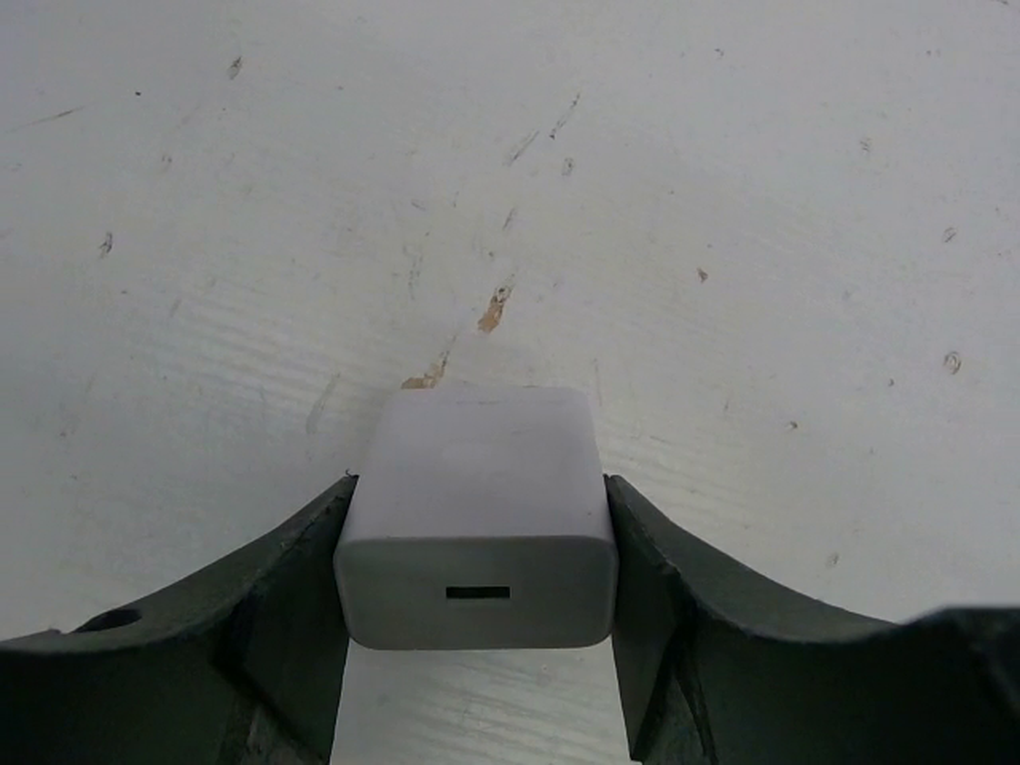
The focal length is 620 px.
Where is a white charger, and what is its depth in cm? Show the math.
Pixel: (475, 545)
Edge pixels: (346, 519), (607, 516)
Span in pixels = sqrt((607 - 346)^2 + (519 - 516)^2) = 261 px
True span: about 5.0 cm
Depth = focal length * true span / span in pixels = 620 * 5.0 / 261 = 11.9 cm
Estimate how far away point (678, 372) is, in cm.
19.5
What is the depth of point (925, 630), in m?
0.04
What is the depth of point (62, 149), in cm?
16.7
